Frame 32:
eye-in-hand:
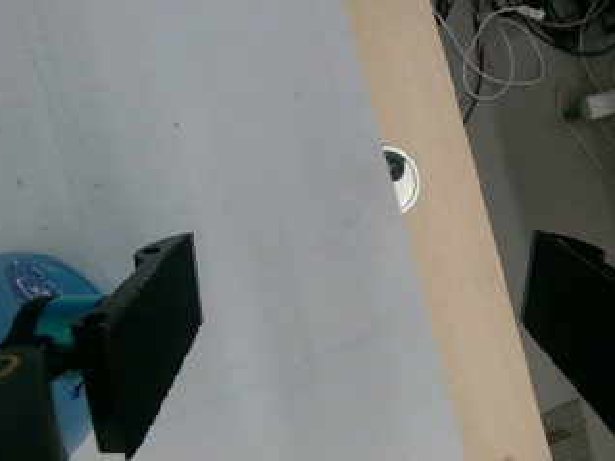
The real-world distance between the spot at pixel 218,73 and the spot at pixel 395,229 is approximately 16.1 cm.
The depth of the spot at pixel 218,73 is 27.3 cm.
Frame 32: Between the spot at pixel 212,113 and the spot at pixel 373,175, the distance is 11.8 cm.
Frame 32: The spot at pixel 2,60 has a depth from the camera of 23.9 cm.
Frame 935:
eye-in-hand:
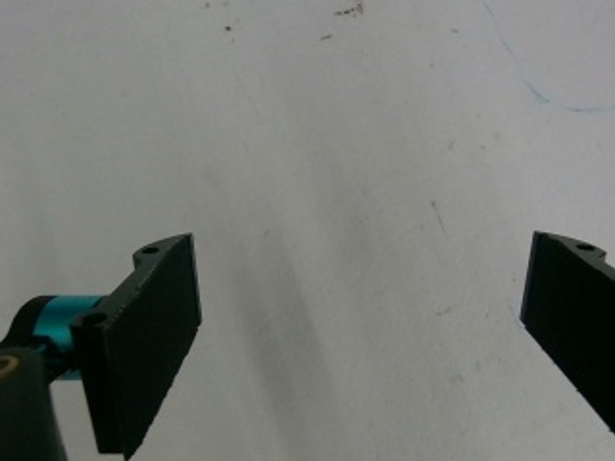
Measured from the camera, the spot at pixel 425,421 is 16.6 cm away.
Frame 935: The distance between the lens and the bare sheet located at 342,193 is 17.3 cm.
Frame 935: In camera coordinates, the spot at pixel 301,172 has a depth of 17.2 cm.
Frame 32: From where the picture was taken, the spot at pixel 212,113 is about 27.1 cm away.
